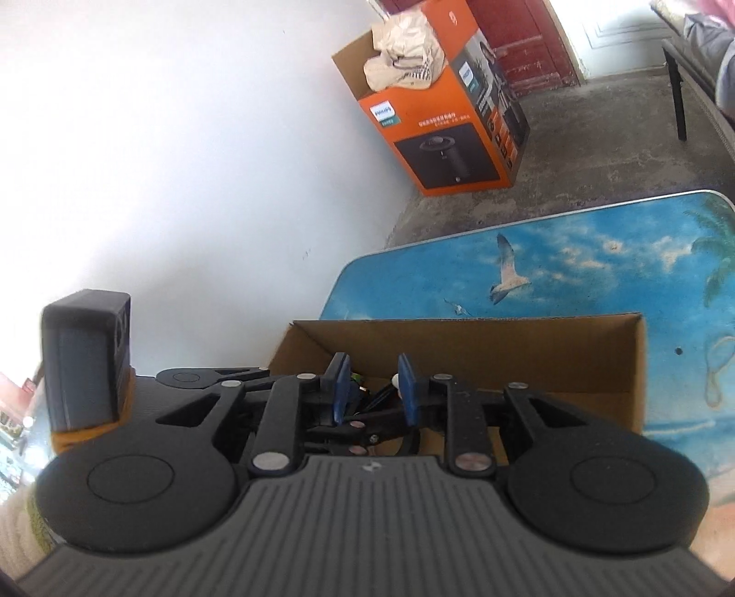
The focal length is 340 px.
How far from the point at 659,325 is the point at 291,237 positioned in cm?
101.9

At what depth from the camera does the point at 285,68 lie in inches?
41.34

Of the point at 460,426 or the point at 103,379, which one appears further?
the point at 103,379

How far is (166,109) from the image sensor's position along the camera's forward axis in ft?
2.490

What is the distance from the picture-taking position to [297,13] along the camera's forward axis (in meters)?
1.069

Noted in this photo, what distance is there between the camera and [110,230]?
0.675 meters

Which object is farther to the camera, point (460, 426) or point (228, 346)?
point (228, 346)

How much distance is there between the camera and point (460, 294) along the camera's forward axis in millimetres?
398

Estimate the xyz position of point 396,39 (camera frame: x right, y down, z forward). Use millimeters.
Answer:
(85, -907, 1052)

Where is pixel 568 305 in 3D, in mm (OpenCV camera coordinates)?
(195, 24, 302)

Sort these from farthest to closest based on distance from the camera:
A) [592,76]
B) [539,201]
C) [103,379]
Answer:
1. [592,76]
2. [539,201]
3. [103,379]

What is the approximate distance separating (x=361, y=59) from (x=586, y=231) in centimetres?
117.3

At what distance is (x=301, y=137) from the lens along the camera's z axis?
3.633ft

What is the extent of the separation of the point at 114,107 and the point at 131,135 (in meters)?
0.107

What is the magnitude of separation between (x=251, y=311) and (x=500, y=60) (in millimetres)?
1709

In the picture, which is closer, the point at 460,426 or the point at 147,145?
the point at 460,426

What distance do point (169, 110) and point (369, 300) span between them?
2.694 feet

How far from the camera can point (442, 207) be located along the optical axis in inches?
54.17

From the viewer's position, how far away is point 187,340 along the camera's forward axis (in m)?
0.829

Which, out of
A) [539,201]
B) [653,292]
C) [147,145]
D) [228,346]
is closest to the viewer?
[653,292]

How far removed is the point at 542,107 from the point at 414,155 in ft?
2.558

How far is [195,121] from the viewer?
2.727 ft

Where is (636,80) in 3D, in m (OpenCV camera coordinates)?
(1.297, -0.995, 1.091)
